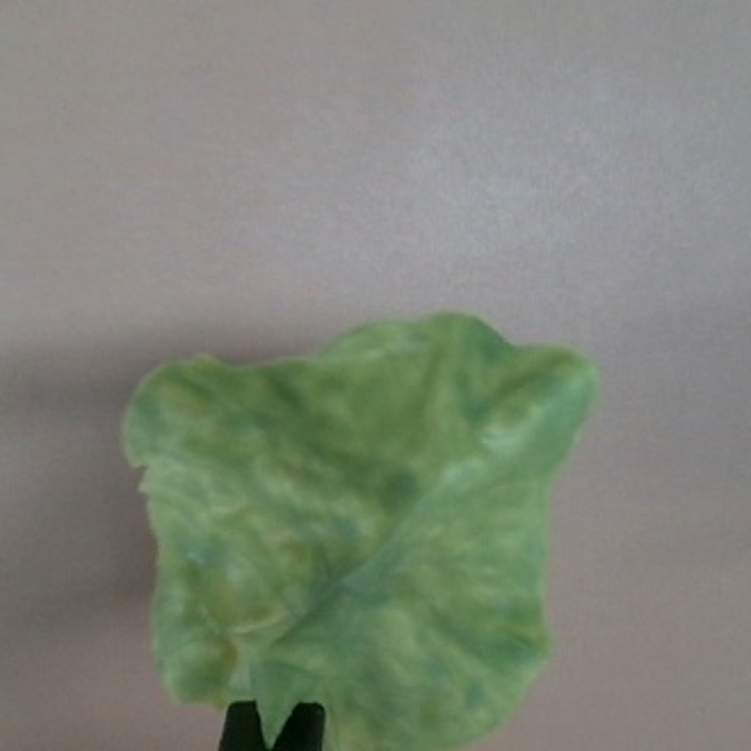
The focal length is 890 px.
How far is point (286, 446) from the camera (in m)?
0.161
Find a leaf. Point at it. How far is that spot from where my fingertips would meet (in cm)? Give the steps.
Where the fingertips would meet: at (276, 747), depth ~ 16.4 cm
Leaf: at (345, 496), depth ~ 15.9 cm
Forward = object depth - fingertip depth = 15.9 - 16.4 = -0.5 cm
Right of the fingertips ~ 1.3 cm
Down from the fingertips ~ -4.7 cm
Straight-line distance = sqrt(forward**2 + right**2 + down**2) = sqrt((-0.5)**2 + 1.3**2 + (-4.7)**2) = 4.9 cm
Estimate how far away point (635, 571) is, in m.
0.369
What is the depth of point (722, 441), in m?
0.360
